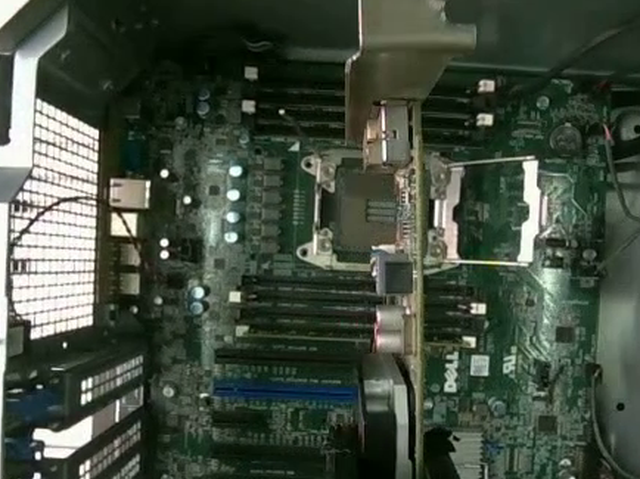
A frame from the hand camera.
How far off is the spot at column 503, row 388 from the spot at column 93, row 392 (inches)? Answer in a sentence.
The Euclidean distance from the spot at column 93, row 392 to the spot at column 503, row 388 measures 9.5 in.

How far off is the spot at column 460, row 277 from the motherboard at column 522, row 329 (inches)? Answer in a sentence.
The Euclidean distance from the motherboard at column 522, row 329 to the spot at column 460, row 277 measures 2.0 in.

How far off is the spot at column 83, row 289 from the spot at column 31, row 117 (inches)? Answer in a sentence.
The Euclidean distance from the spot at column 31, row 117 to the spot at column 83, row 289 measures 4.5 in.

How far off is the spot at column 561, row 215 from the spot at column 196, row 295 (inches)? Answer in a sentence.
The Euclidean distance from the spot at column 196, row 295 to the spot at column 561, row 215 measures 9.3 in.

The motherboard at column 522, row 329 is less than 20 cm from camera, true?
No

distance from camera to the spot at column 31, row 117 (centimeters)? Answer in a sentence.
Relative to the camera, the spot at column 31, row 117 sits at a depth of 24.6 cm.

